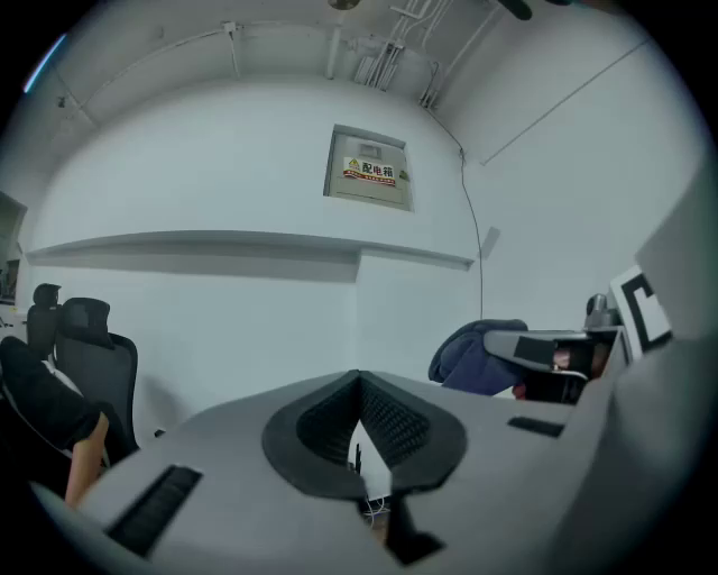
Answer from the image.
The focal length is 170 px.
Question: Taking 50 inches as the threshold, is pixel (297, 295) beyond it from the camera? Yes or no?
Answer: no

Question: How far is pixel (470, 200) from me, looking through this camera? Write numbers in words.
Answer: thirty-eight inches

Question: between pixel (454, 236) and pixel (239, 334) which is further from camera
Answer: pixel (454, 236)

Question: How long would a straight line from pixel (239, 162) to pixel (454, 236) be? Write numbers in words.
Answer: forty-seven inches

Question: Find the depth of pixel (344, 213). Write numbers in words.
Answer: twenty-eight inches

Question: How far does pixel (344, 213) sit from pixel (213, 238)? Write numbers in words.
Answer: twenty-five inches

